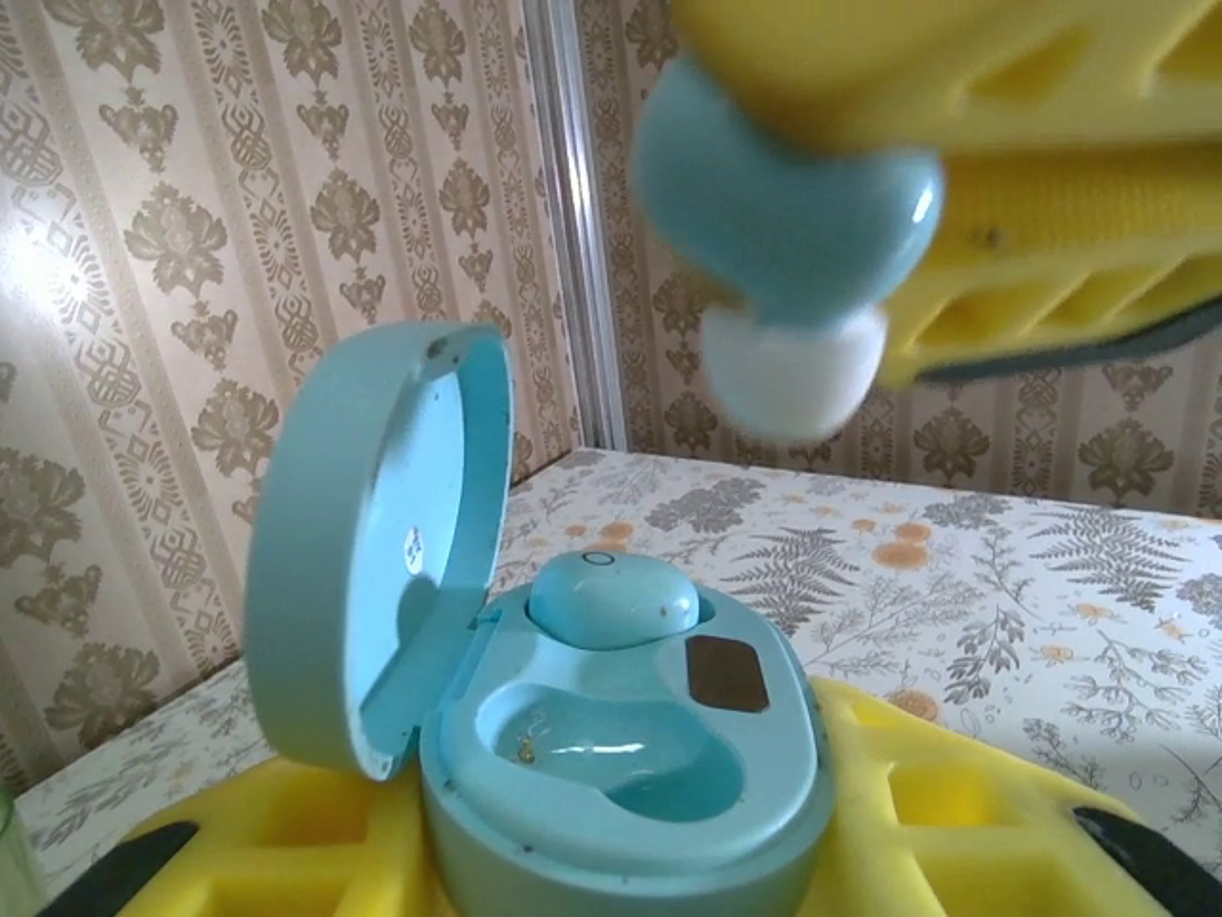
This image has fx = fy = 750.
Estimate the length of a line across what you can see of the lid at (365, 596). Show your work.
Physical span ≈ 3.8 cm
Edge pixels: (336, 769), (413, 323)
Apparent span = √((413 − 336)² + (769 − 323)²) = 453 px
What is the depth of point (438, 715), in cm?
7.1
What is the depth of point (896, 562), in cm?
56.5
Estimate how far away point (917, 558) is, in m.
0.567
